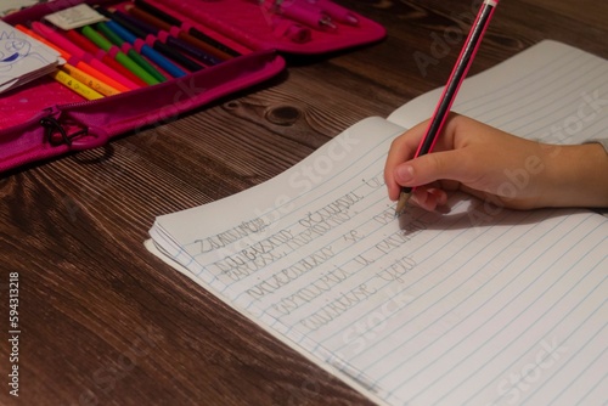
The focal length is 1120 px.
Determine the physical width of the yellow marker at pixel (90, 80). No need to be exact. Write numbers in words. One centimetre.
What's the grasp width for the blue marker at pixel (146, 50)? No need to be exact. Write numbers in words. One centimetre.
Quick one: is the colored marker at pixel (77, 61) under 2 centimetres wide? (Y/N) Y.
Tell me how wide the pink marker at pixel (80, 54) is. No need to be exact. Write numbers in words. One centimetre.
